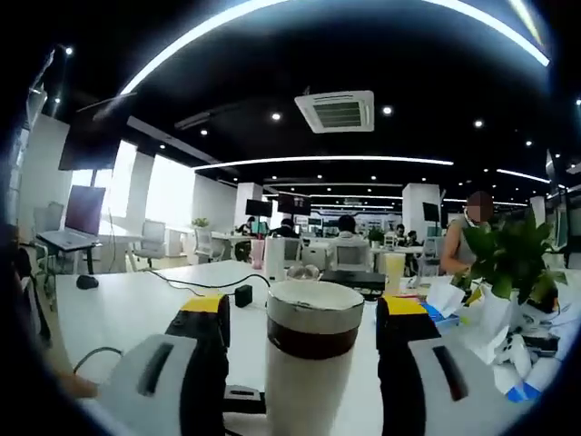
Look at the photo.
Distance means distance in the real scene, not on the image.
[INFO] dist the point at (391, 317) to the point at (263, 246): 1.07 m.
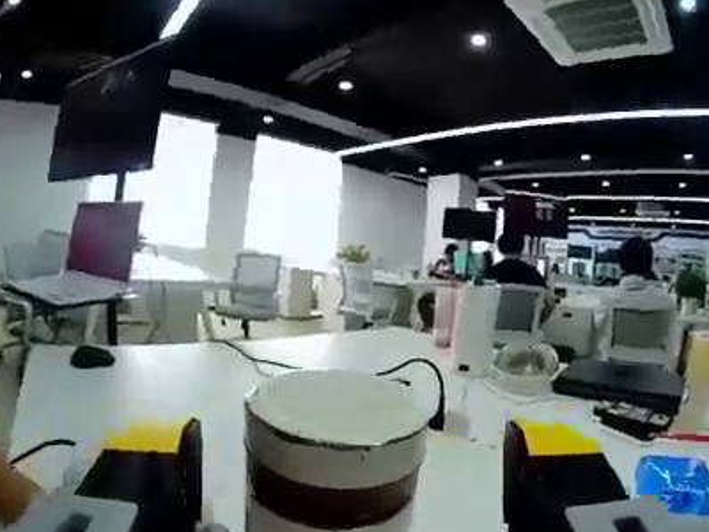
[INFO] dist the point at (552, 320) to the point at (486, 442): 2.28 m.
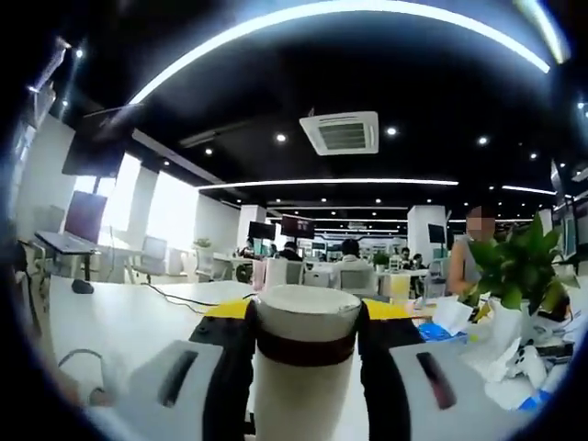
[INFO] dist the point at (240, 119) to the point at (297, 226): 2.07 m.
